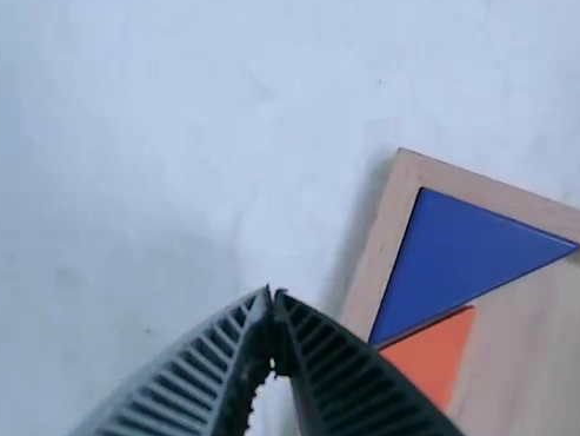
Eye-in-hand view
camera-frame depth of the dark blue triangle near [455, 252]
15.8 cm

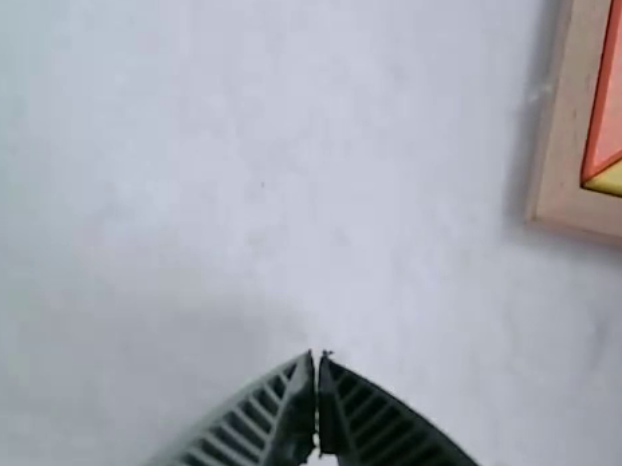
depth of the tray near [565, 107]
15.1 cm

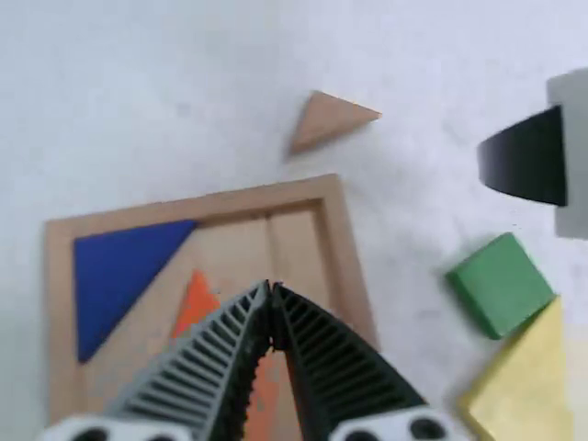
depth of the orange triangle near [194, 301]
17.6 cm

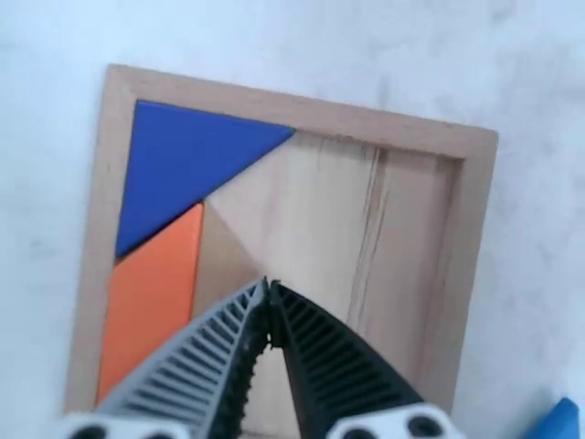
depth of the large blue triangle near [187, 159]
14.1 cm

